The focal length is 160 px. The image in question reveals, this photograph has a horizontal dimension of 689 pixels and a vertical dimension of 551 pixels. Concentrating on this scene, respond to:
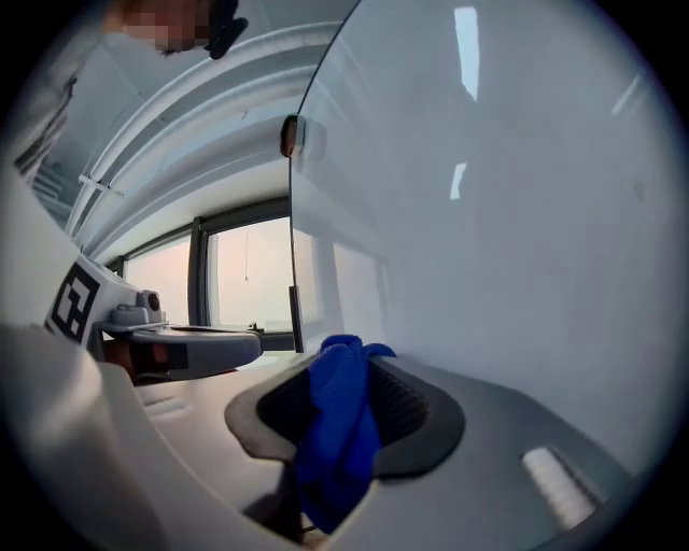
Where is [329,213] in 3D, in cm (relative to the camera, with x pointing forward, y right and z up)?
(22.6, -2.5, 8.5)

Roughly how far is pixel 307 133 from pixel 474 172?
1.363ft

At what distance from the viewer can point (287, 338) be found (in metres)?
0.848

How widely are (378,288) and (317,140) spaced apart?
310mm

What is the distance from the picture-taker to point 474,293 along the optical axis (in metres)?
0.077

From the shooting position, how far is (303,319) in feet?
1.232

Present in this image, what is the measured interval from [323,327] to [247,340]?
0.155 m

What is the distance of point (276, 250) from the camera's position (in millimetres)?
973

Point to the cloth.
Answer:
[341, 424]

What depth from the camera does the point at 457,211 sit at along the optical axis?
82 millimetres

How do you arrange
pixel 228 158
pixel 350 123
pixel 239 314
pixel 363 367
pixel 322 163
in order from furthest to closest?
pixel 239 314, pixel 228 158, pixel 322 163, pixel 350 123, pixel 363 367

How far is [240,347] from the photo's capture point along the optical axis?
0.389 feet

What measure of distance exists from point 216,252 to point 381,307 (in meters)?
1.304

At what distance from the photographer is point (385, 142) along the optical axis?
12.2 cm

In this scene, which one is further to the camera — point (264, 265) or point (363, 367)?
point (264, 265)

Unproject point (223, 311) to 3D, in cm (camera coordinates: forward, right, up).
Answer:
(96.1, -86.3, -27.3)

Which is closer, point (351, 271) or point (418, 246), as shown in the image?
point (418, 246)

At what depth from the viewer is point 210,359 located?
0.098 meters
